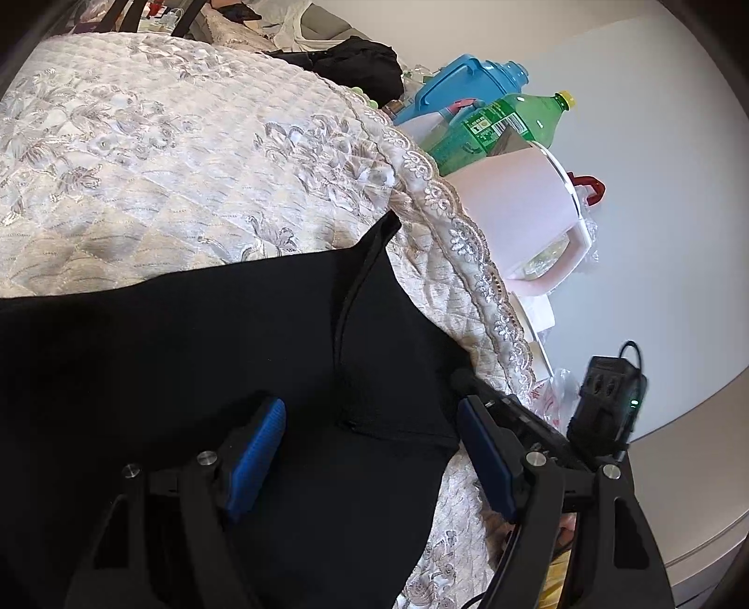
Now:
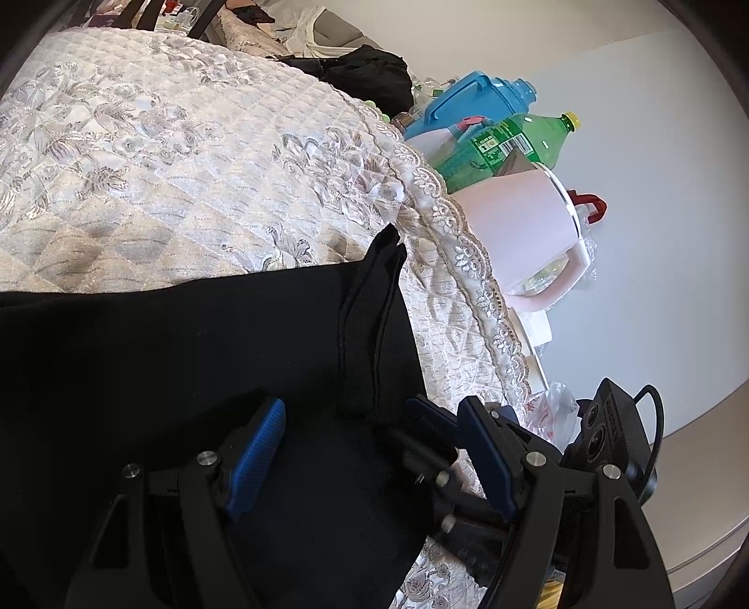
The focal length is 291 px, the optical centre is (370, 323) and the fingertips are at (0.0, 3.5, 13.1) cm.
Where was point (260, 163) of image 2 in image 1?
[241, 152]
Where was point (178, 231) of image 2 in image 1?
[152, 225]
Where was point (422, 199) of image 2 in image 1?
[414, 183]
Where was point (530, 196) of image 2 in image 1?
[526, 175]
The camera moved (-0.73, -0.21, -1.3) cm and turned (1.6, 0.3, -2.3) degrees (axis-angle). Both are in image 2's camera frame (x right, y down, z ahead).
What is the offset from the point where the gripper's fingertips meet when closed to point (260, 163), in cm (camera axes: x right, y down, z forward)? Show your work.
In image 1: (241, 152)
Lens distortion: too large to triangulate
Estimated depth ≈ 19.4 cm
Right of the camera ≈ -8.7 cm
Down from the camera ≈ -12.8 cm
From the fingertips = (right, down, depth) − fingertips = (-8.7, -12.8, 19.4) − (0.0, 3.5, 13.1) = (-8.7, -16.3, 6.3) cm
Between the fingers? no
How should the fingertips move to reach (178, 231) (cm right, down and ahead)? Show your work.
In image 1: (152, 225)
Lens distortion: too large to triangulate
Estimated depth ≈ 12.2 cm
Right of the camera ≈ -10.0 cm
Down from the camera ≈ -4.8 cm
From the fingertips = (right, down, depth) − fingertips = (-10.0, -4.8, 12.2) − (0.0, 3.5, 13.1) = (-10.0, -8.3, -0.9) cm
Between the fingers? no
